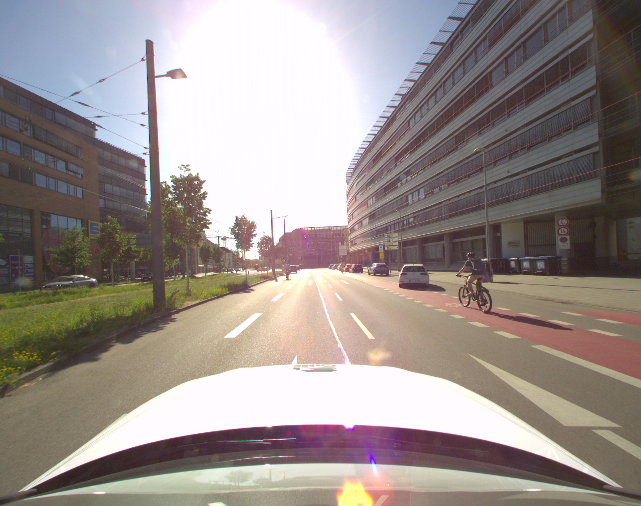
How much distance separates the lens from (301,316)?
795 cm

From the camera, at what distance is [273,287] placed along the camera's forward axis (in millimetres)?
18227

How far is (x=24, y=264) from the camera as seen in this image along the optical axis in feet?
108

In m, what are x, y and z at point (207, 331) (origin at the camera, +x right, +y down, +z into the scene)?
(-2.74, 1.87, 6.25)

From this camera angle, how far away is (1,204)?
3093 centimetres

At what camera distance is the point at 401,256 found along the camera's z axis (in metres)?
42.2

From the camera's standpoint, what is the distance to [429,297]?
11.4 m

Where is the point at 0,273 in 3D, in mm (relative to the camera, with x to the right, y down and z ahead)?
(-38346, 2407, 30507)

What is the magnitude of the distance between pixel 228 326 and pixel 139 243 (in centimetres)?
4334

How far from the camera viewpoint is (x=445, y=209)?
29899 mm

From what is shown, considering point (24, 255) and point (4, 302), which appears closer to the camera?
point (4, 302)

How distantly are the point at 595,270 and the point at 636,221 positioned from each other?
829 inches

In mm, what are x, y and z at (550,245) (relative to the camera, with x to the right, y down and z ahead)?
(19333, -622, 23271)

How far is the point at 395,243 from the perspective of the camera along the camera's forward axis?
120ft

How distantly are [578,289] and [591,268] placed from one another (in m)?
13.4

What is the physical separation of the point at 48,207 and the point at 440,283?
50.6 meters

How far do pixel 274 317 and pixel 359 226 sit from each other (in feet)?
177

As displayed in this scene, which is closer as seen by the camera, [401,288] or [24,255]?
[401,288]

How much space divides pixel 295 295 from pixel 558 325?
9.70 m

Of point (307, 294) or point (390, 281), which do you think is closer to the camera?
point (307, 294)

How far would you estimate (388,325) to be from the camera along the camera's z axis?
6.54 m

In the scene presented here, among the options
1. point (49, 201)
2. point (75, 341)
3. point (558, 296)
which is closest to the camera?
point (75, 341)

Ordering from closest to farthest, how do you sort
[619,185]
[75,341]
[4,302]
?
[75,341] < [4,302] < [619,185]
